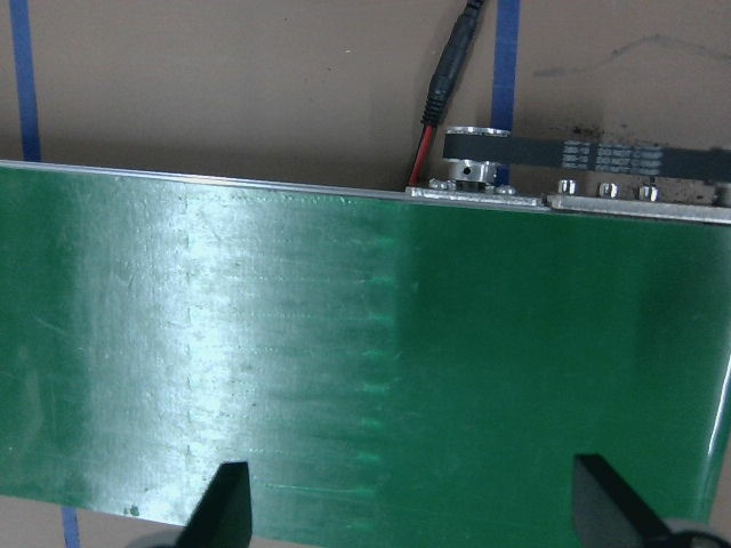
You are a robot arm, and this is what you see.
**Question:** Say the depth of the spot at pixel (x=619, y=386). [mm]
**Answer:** Maybe 197 mm.

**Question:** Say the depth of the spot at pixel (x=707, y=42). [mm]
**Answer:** Maybe 227 mm.

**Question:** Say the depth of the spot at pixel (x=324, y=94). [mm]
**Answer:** Maybe 251 mm.

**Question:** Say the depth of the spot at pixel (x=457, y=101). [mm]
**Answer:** Maybe 244 mm.

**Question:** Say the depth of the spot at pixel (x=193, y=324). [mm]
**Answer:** Maybe 211 mm.

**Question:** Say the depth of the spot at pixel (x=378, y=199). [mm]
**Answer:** Maybe 192 mm.

